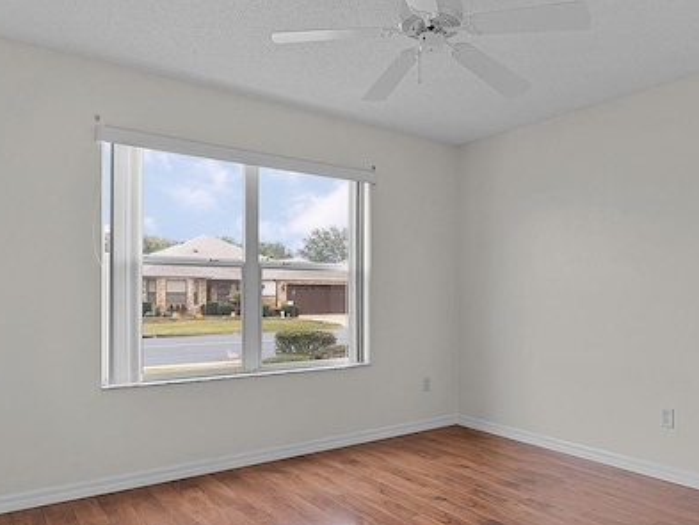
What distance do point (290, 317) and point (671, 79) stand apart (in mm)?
2952

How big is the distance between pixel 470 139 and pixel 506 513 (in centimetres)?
308

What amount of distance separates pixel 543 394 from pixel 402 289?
1393 mm

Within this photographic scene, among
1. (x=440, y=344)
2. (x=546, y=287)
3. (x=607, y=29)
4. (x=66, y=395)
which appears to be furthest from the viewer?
(x=440, y=344)

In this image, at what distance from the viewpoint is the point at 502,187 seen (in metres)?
4.49

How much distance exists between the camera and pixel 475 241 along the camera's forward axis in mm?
4730

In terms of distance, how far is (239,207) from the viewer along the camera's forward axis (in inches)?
157

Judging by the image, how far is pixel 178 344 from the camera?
3.73 metres

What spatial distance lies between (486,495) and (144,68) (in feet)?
10.4

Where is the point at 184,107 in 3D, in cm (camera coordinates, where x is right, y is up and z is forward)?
(-100, 95, 376)

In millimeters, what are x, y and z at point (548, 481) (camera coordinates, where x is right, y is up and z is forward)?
(1209, -1331, 3200)

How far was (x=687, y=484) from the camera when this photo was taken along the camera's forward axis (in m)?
3.00

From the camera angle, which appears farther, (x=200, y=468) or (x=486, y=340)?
(x=486, y=340)

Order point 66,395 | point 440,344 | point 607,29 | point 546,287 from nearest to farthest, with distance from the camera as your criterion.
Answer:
point 607,29 < point 66,395 < point 546,287 < point 440,344

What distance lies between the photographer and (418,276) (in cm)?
468

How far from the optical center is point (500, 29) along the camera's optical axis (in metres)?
2.11

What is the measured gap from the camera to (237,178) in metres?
4.00

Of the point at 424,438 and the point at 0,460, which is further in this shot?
the point at 424,438

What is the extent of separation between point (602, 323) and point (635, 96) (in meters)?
1.49

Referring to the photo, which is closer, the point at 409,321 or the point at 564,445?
the point at 564,445

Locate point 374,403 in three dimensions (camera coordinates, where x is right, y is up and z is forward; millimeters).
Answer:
(206, -1110, 4381)

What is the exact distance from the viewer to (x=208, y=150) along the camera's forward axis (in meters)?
3.79

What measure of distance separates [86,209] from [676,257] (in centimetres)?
347
